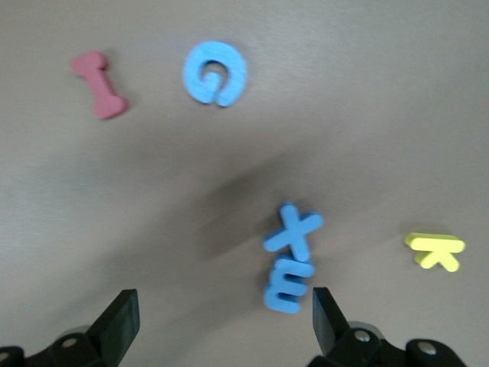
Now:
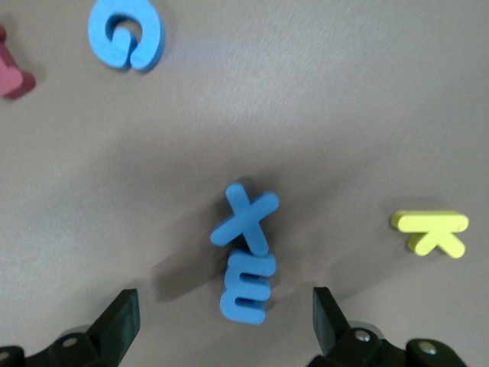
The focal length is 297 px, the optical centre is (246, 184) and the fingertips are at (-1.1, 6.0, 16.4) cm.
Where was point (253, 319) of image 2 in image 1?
[289, 310]
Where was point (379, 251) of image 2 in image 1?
[392, 262]
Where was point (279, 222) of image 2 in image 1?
[318, 236]
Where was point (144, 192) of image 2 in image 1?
[213, 204]
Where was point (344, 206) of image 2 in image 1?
[369, 226]
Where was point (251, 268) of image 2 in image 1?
[293, 271]
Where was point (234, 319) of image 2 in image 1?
[274, 309]
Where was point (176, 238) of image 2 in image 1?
[234, 243]
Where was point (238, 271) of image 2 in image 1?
[282, 272]
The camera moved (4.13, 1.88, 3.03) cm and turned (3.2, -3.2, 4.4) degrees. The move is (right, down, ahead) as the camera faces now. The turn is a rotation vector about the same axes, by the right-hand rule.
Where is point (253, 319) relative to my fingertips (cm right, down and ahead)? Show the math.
Same point in image 1: (289, 310)
Lens distortion: small
Corrected for the turn = (289, 310) rotated by (-3.2, 3.2, -4.4) degrees = (318, 327)
Shift in x = 318 - 253 = 65 px
Pixels from centre = 318 - 246 = 72 px
Depth = (focal length * move right - pixels from centre * move ahead) / shift = (297 * 4.13 - 72 * 3.03) / 65 = (1226.61 - 218.16) / 65 = 1008.45 / 65 = 15.5 cm
Right of the camera = (x - centre x) * depth / focal length = (253 - 246) * 15.5 / 297 = 0.4 cm
Down from the camera = (y - centre y) * depth / focal length = (319 - 184) * 15.5 / 297 = 7.0 cm
From the fingertips = (right, down, depth) - fingertips = (0.4, 7.0, 15.5) - (-1.1, 6.0, 16.4) = (1.5, 1.0, -0.9) cm
Would the fingertips close on that exact spot? maybe
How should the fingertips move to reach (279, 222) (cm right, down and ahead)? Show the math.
Same point in image 1: (318, 236)
Lens distortion: small
Corrected for the turn = (318, 236) rotated by (-3.2, 3.2, -4.4) degrees = (341, 248)
Shift in x = 341 - 279 = 62 px
Pixels from centre = 341 - 246 = 95 px
Depth = (focal length * move right - pixels from centre * move ahead) / shift = (297 * 4.13 - 95 * 3.03) / 62 = (1226.61 - 287.85) / 62 = 938.76 / 62 = 15.1 cm
Right of the camera = (x - centre x) * depth / focal length = (279 - 246) * 15.1 / 297 = 1.7 cm
Down from the camera = (y - centre y) * depth / focal length = (222 - 184) * 15.1 / 297 = 1.9 cm
From the fingertips = (right, down, depth) - fingertips = (1.7, 1.9, 15.1) - (-1.1, 6.0, 16.4) = (2.8, -4.1, -1.3) cm
Would the fingertips close on that exact spot? no
